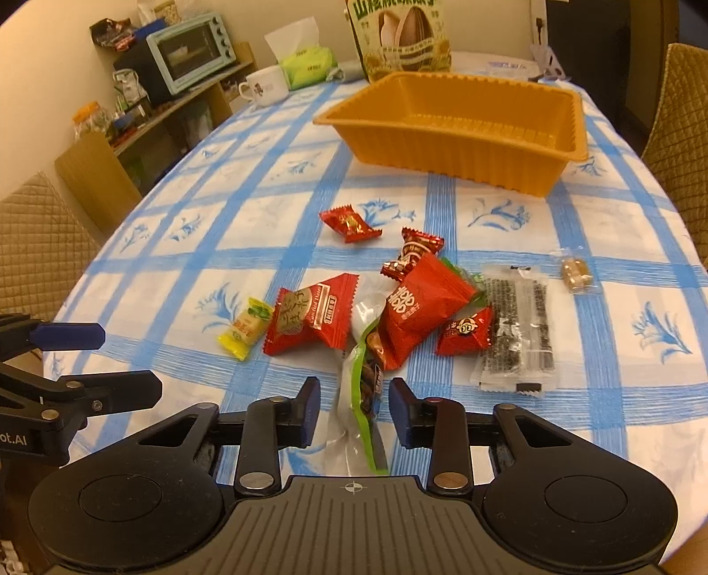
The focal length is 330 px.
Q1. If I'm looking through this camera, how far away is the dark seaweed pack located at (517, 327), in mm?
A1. About 175 mm from the camera.

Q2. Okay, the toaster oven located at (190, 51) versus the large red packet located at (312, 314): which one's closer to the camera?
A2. Pretty sure it's the large red packet.

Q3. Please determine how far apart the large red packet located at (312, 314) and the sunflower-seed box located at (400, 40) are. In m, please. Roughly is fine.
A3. Just about 0.63 m.

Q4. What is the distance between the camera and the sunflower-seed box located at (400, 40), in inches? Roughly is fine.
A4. 20 in.

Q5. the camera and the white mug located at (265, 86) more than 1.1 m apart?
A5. no

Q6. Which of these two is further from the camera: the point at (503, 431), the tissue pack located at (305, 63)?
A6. My answer is the tissue pack located at (305, 63).

